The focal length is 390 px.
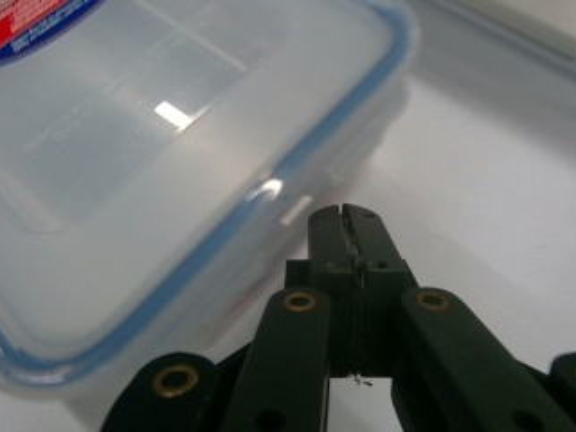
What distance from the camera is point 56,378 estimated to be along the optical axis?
0.391 feet

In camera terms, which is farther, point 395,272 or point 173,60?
point 173,60

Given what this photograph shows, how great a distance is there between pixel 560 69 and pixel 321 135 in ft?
0.373

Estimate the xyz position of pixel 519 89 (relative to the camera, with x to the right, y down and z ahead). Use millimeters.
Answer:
(103, -57, 169)

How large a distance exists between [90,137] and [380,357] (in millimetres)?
161

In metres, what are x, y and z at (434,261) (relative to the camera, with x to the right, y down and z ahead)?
(0.054, 0.017, 0.142)

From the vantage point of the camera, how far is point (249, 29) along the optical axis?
0.199 metres

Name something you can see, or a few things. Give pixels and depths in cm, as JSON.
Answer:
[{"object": "box", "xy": [105, 162], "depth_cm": 17.3}]

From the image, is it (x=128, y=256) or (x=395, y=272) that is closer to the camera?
(x=395, y=272)

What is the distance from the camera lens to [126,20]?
208 mm

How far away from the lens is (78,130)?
0.595 ft

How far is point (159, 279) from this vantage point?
140 millimetres

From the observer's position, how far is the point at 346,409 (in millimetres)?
125

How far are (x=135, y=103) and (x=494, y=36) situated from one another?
0.172 m

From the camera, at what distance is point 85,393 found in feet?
0.386

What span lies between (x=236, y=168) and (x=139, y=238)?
0.048 m

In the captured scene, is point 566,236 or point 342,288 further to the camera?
point 566,236

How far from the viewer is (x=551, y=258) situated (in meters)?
0.138
